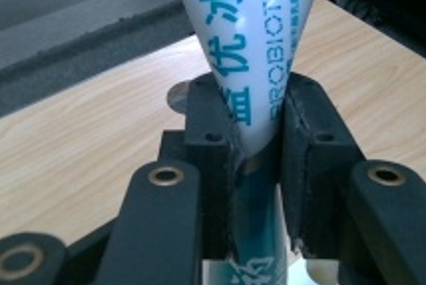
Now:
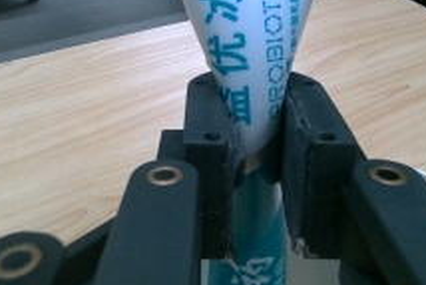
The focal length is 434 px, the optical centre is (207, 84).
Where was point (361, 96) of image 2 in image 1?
hidden
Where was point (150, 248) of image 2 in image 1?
on the gripper
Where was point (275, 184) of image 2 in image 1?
moved
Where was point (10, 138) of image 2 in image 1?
[11, 205]
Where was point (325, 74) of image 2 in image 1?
hidden
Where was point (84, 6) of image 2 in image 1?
out of view
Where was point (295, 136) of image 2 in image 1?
on the gripper
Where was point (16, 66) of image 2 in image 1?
out of view
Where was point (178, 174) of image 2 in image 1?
on the gripper
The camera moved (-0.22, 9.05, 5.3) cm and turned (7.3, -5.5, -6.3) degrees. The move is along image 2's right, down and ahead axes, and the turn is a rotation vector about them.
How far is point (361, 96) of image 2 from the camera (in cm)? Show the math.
Match in image 1: hidden, so can't triangulate
Estimated depth: about 34.8 cm
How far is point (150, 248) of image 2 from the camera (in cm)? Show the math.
Match in image 1: it moves with the camera, so can't triangulate
Estimated depth: about 5.6 cm
